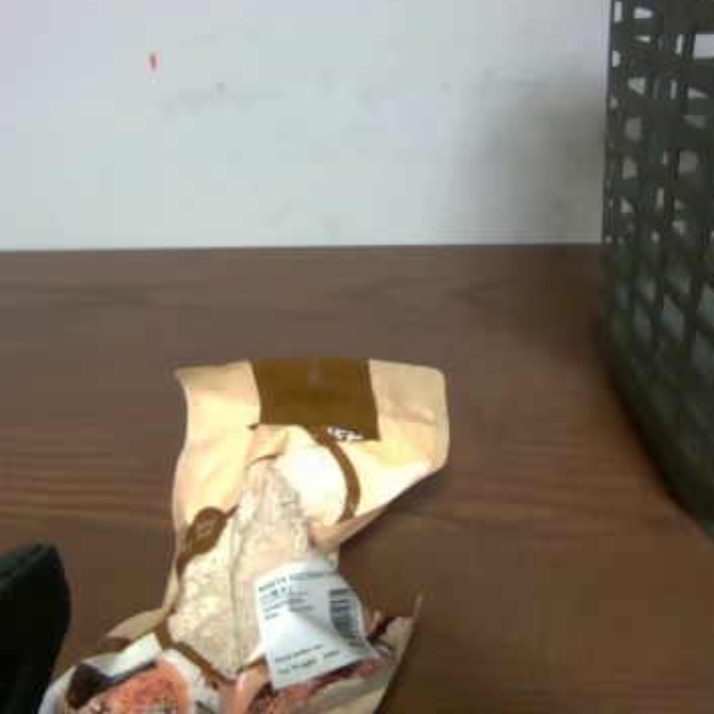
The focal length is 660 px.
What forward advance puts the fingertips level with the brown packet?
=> About 0.217 m.
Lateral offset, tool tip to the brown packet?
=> Left 0.024 m.
